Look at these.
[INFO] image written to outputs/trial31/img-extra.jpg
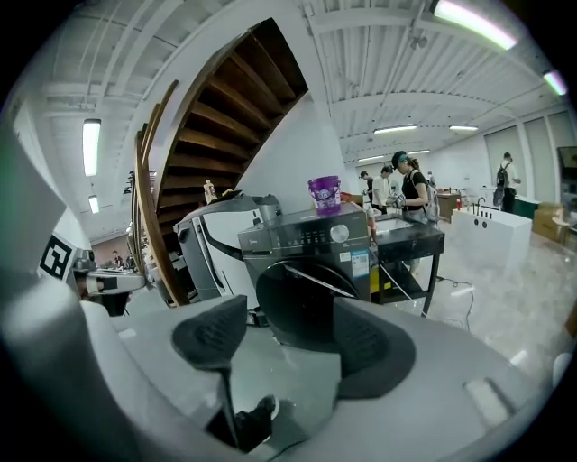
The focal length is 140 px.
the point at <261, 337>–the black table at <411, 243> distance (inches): 51
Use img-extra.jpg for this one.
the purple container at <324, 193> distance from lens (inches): 25
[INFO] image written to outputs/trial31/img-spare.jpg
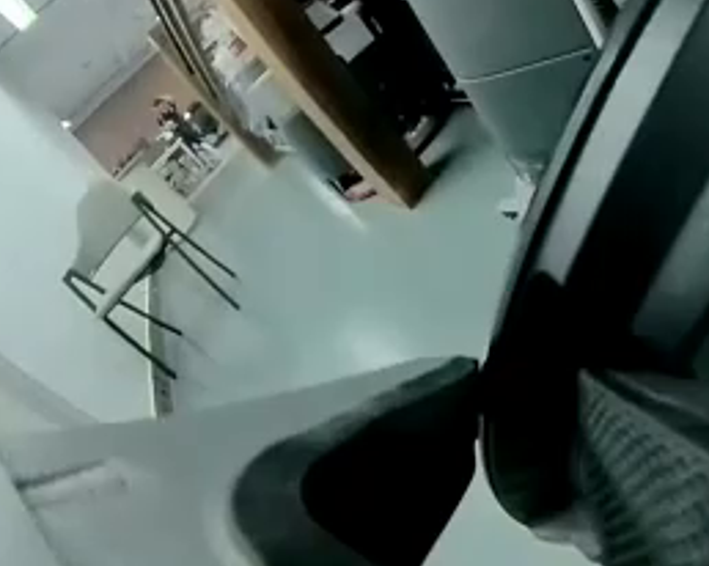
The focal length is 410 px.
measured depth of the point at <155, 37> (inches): 98
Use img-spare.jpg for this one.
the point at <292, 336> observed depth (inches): 61
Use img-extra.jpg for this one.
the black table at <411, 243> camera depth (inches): 28
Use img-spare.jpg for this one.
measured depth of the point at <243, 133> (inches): 118
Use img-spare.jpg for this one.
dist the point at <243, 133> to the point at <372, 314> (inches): 88
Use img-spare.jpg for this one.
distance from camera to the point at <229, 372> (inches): 69
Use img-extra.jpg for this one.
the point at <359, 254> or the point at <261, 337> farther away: point at <261, 337>
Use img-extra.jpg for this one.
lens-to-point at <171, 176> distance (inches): 47
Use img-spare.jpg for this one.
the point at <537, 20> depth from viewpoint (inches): 18
